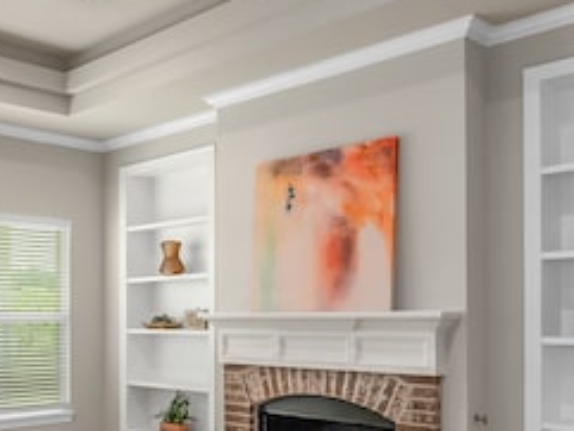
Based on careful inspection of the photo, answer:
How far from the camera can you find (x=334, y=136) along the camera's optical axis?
5140mm

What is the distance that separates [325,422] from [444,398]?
85cm

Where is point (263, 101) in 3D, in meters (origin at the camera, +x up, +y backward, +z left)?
(0.77, -5.49, 0.20)

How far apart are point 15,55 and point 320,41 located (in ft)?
7.48

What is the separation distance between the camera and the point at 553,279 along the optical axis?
4.71m

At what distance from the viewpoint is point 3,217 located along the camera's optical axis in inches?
240

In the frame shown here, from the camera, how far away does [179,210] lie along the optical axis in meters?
6.78

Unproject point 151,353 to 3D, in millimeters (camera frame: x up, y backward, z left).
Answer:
(-1247, -6763, 1222)

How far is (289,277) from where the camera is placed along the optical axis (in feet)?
16.9

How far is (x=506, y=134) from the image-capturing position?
481cm

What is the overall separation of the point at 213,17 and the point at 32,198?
2427 millimetres

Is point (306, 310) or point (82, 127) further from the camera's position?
point (82, 127)

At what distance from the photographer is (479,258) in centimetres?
472

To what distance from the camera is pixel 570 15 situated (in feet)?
15.2

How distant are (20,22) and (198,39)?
1202mm

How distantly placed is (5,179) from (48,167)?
468 mm

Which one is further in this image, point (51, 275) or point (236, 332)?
point (51, 275)

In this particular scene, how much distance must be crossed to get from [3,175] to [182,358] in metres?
2.22

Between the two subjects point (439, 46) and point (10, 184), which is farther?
point (10, 184)

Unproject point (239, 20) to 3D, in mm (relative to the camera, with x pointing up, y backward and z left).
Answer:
(1149, -4802, 320)

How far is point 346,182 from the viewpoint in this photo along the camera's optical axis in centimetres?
499
